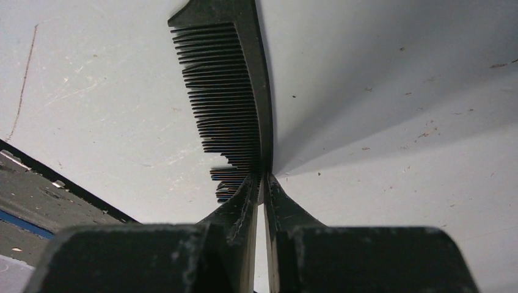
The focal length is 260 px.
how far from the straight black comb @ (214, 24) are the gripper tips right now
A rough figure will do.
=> Close to 3in.
